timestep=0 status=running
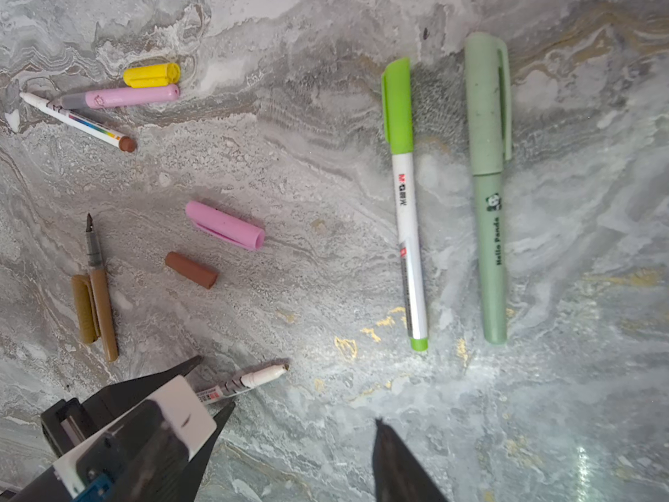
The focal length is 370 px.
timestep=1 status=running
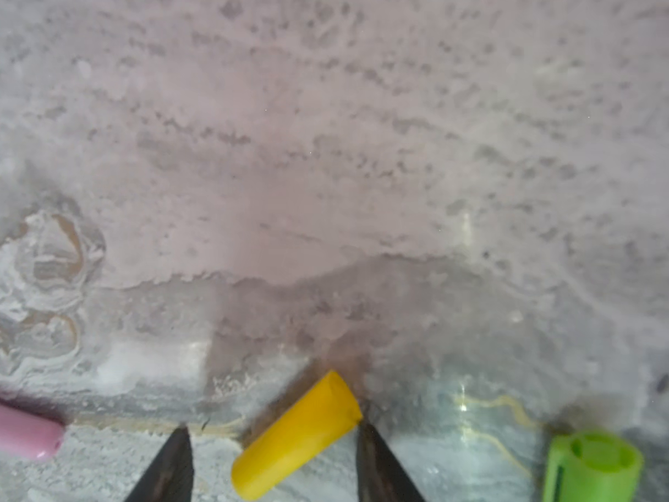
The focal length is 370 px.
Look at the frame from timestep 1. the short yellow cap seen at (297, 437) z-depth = 9.2 cm
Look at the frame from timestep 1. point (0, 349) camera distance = 9.5 cm
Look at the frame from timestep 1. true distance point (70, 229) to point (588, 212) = 11.0 cm
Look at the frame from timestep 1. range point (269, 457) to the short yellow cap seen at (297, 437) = 1.1 cm
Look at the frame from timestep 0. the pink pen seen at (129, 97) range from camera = 23.2 cm
